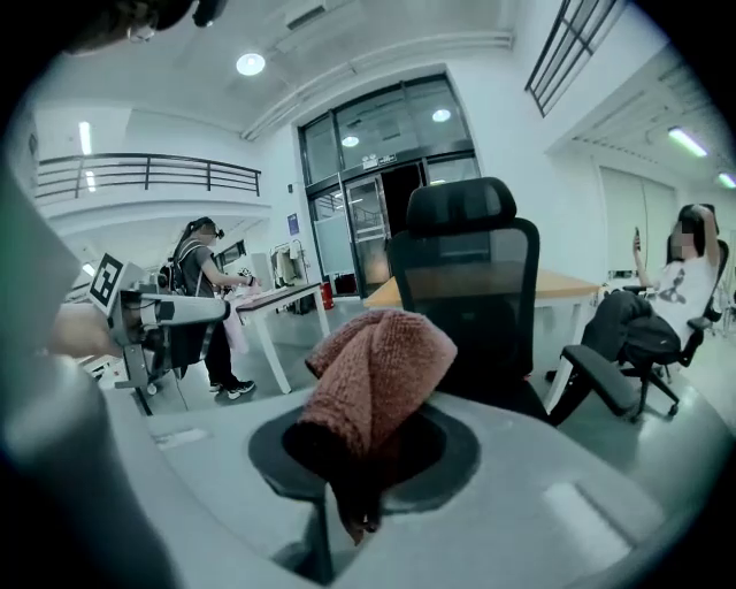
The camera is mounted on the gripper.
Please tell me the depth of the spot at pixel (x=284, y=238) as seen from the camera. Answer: 140.3 in
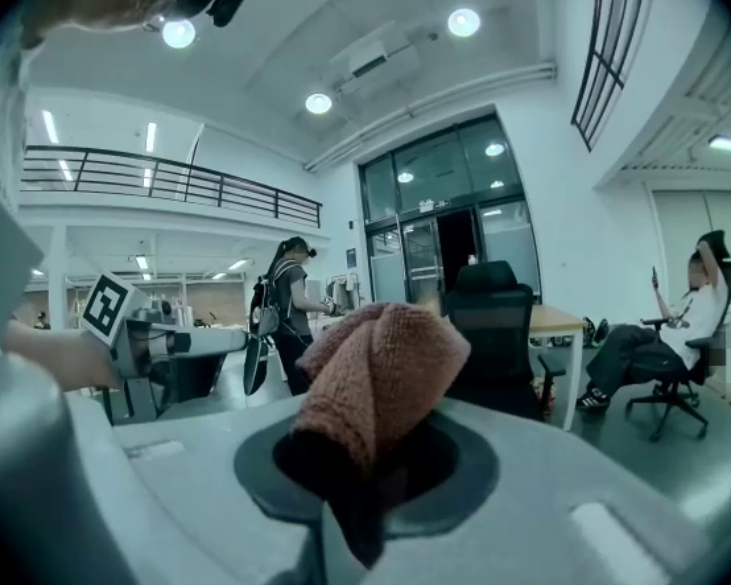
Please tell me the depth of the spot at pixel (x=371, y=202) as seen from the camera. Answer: 180.9 in
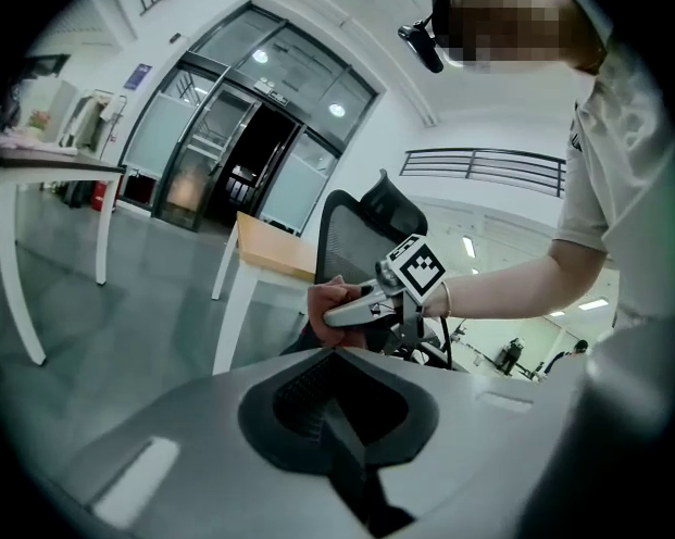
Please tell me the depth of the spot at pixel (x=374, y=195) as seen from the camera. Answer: 16.8 in
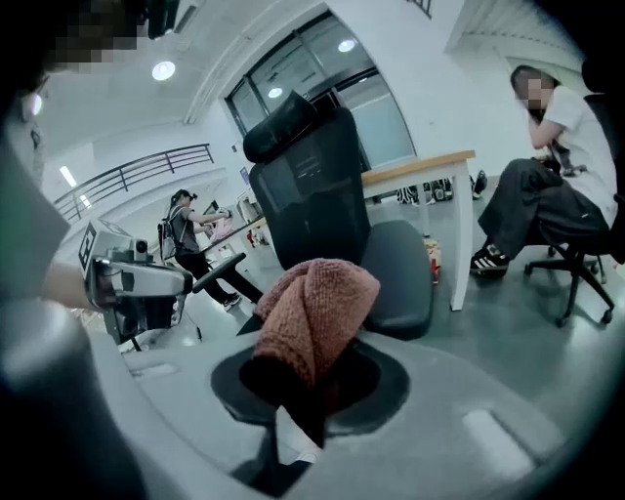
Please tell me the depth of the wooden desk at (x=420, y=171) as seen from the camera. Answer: 14.5 in
